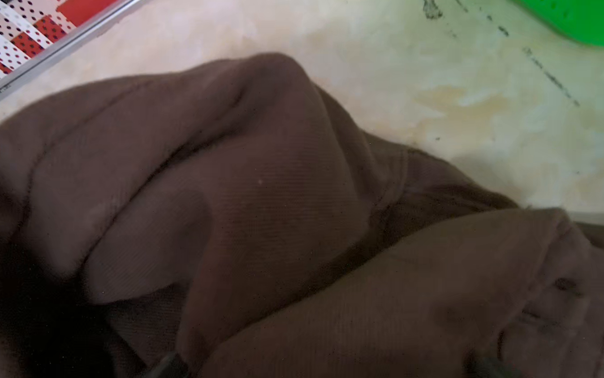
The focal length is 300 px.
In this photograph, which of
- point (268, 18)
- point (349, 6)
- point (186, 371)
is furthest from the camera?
point (268, 18)

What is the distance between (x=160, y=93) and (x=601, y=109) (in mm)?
206

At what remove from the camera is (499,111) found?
0.533 feet

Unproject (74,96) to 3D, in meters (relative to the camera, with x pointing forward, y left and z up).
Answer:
(0.104, 0.073, 0.028)

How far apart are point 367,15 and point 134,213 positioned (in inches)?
7.35

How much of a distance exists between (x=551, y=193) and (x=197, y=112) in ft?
0.548

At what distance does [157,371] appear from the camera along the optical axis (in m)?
0.086

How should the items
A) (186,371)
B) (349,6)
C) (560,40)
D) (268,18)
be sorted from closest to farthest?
(186,371) → (560,40) → (349,6) → (268,18)

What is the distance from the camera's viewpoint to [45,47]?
1.163 ft

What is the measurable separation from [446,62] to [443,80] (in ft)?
0.038

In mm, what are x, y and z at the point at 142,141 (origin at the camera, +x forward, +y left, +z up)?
(102, 51, 14)

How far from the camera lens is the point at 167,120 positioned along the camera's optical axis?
102 mm

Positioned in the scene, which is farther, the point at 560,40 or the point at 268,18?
the point at 268,18

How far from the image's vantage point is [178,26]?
26.3 centimetres

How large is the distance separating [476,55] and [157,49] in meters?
0.242

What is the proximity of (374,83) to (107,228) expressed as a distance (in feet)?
0.523

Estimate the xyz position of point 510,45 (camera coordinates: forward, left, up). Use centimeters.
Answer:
(17.0, -12.2, 7.8)

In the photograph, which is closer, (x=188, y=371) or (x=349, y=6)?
(x=188, y=371)

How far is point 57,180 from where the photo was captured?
0.102 metres

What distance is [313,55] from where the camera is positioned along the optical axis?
0.695ft

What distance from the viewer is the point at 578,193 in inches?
5.51

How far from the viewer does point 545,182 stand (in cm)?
14.6

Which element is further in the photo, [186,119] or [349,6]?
[349,6]
